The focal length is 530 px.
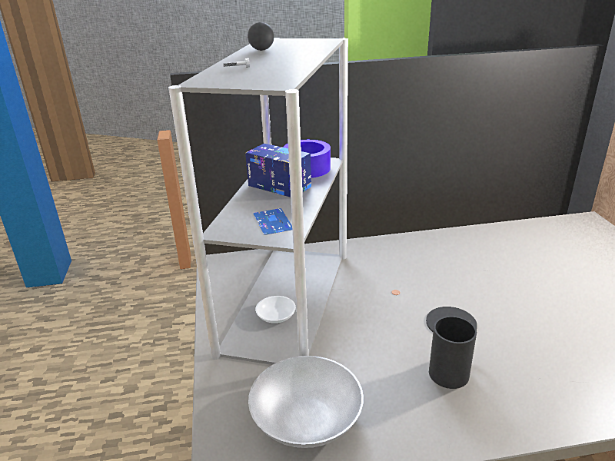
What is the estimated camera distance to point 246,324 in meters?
1.102

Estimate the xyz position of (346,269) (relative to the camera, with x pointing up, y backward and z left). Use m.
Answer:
(-0.094, -1.282, -0.094)

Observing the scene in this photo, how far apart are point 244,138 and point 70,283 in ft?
4.802

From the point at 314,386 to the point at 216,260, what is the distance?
19.91 inches

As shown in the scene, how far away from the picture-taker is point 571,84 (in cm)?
146.2

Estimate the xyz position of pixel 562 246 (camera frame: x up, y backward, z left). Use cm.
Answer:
(-4.0, -134.4, -64.8)

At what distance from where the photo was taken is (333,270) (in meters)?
1.268

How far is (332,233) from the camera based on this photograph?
1568 millimetres

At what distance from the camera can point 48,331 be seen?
2125 millimetres

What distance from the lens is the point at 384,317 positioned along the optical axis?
1119 mm

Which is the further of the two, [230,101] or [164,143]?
[164,143]

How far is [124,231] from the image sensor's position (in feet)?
9.271

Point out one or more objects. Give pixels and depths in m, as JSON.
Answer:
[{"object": "card", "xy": [273, 221], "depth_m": 0.945}, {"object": "bowl", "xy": [305, 401], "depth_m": 0.921}, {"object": "mug", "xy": [451, 354], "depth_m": 0.904}]

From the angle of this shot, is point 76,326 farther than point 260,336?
Yes

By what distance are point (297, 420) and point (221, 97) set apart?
2.650ft

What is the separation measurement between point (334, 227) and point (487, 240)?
42.9cm

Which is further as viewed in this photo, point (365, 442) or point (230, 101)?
point (230, 101)

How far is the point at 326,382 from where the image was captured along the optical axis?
939 millimetres
